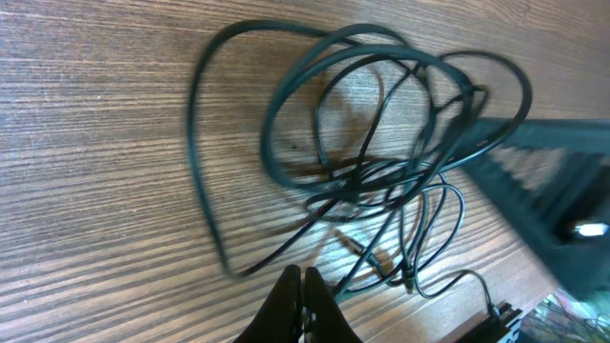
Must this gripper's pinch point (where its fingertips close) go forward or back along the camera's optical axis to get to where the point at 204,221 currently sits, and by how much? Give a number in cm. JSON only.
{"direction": "forward", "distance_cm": 6.5}

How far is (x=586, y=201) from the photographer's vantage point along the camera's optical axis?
11.8 cm

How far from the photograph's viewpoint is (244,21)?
14.8 centimetres

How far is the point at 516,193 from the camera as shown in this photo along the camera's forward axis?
0.427 ft

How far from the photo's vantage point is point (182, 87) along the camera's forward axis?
0.14 m

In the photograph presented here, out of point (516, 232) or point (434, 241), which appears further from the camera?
point (434, 241)

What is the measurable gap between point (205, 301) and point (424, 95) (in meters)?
0.20

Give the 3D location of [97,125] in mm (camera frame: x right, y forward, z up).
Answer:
(-85, 125, 19)

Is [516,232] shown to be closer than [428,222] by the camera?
Yes

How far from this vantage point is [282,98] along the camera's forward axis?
0.552 feet

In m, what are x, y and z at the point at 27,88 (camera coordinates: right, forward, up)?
(-0.101, 0.111, 0.031)

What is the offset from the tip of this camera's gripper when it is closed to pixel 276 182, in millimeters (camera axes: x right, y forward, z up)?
(-16, 83, 28)

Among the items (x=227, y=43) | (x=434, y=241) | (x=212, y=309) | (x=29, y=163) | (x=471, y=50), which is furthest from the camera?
(x=434, y=241)

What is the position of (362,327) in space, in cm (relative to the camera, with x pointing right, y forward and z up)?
(4.7, 25.6, -12.9)

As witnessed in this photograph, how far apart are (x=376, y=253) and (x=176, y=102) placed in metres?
0.18

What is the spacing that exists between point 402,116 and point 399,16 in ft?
0.22

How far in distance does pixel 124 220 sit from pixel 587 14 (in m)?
0.51

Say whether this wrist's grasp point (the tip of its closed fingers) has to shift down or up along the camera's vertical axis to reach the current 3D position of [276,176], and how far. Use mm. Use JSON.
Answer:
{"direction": "up", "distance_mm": 31}

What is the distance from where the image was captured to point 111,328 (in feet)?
0.48

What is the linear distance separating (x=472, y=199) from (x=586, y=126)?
8.24 inches

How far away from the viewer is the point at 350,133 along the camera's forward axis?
201mm

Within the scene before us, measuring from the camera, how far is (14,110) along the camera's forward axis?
11.1cm

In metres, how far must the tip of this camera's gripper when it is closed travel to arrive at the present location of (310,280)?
0.02

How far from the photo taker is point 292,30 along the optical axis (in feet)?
0.53

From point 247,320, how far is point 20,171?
0.452 ft

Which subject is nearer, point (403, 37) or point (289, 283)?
point (289, 283)

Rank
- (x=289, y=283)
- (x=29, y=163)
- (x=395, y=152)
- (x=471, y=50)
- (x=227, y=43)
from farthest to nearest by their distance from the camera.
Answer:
(x=471, y=50), (x=395, y=152), (x=227, y=43), (x=29, y=163), (x=289, y=283)
